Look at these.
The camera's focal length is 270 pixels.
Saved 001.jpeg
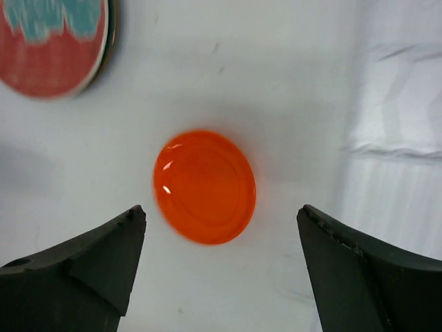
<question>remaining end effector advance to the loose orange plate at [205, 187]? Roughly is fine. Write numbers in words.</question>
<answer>fourteen centimetres</answer>
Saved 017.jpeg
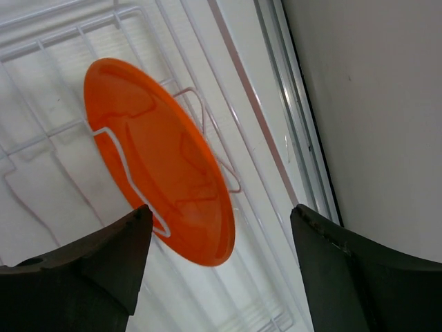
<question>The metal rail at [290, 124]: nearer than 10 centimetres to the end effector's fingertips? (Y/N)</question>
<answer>N</answer>
